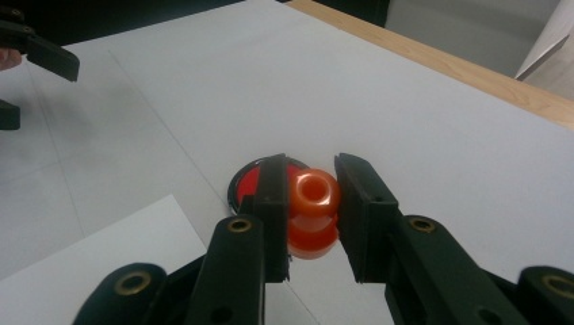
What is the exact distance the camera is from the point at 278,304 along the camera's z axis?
0.172m

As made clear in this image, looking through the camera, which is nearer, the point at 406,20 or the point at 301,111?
the point at 301,111

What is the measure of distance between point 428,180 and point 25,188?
32.3cm

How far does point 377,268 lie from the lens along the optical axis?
7.6 centimetres

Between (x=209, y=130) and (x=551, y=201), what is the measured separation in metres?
0.287

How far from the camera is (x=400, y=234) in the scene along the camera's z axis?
0.068 m

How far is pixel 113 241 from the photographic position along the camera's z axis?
0.200 m

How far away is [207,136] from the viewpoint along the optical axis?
276mm

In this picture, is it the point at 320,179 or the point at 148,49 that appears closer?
the point at 320,179

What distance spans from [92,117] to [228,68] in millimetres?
158

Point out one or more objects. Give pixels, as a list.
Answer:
- disc [251,182]

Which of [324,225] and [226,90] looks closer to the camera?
[324,225]

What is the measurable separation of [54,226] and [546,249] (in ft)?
1.109

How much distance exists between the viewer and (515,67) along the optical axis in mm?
1367

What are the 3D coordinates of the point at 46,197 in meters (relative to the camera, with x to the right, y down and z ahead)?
(-0.187, 0.027, 0.227)

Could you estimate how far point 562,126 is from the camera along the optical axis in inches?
11.08

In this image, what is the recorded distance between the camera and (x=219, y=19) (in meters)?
0.466

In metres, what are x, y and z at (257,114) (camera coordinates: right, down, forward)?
(-0.029, -0.048, 0.299)
